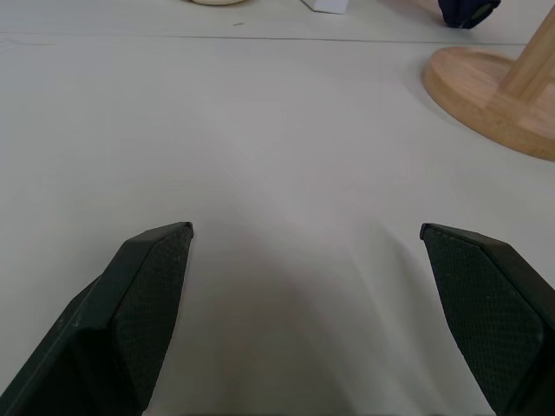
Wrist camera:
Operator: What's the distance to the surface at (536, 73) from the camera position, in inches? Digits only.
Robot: 8.4
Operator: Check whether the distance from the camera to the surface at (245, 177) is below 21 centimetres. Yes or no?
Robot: yes
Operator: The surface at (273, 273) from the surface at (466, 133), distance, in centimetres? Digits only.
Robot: 16.9
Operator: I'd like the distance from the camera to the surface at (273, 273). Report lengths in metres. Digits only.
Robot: 0.115
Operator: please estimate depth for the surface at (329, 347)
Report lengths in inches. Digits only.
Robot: 4.0
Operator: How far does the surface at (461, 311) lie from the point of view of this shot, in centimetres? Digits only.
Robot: 8.0
